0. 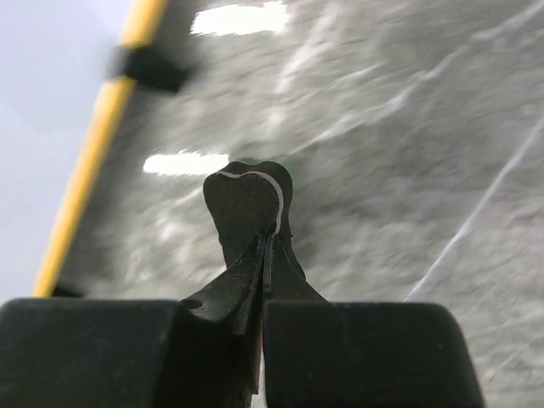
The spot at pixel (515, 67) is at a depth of 13 cm.
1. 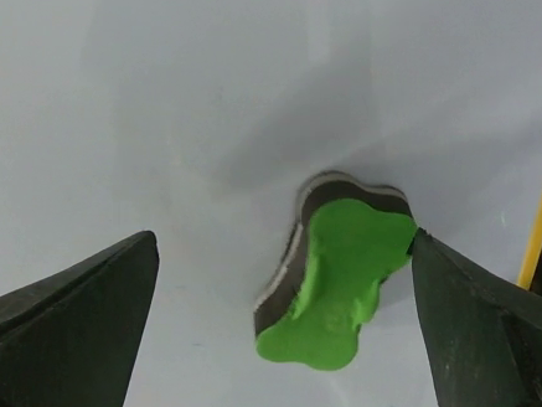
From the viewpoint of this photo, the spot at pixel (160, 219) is 16 cm away.
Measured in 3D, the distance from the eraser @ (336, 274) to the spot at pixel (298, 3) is 8 cm.
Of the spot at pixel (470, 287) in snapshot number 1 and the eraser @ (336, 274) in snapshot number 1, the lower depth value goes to the spot at pixel (470, 287) in snapshot number 1.
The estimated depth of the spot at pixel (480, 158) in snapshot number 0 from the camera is 15 cm.
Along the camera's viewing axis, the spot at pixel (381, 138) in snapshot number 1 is 16 cm out.
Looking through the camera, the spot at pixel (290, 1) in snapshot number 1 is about 13 cm away.
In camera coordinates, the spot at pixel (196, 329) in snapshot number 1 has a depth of 19 cm.
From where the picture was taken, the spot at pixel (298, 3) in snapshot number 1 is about 13 cm away.
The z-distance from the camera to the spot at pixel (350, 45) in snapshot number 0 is 14 cm.
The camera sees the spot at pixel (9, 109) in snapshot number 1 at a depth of 14 cm.
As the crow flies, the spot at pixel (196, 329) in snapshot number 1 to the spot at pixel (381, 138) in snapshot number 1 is 10 cm.
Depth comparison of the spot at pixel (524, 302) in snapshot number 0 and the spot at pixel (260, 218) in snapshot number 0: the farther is the spot at pixel (524, 302) in snapshot number 0.
